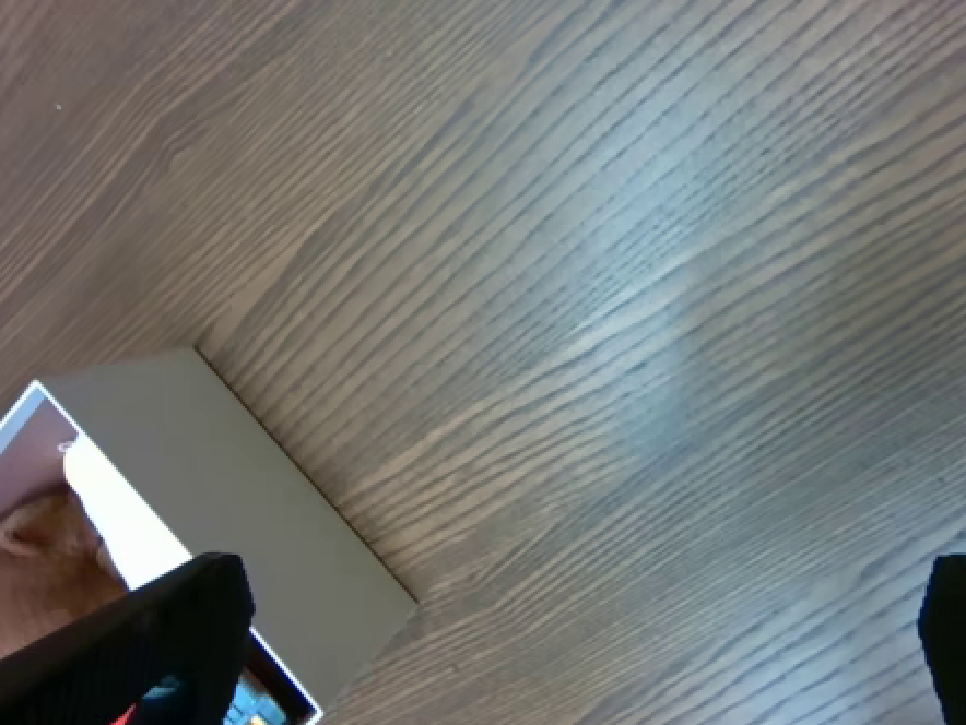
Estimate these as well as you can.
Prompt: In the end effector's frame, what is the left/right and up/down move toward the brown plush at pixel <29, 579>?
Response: Shift 27.8 centimeters to the left and 18.9 centimeters down.

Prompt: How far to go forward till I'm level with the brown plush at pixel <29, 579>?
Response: About 19.8 centimeters.

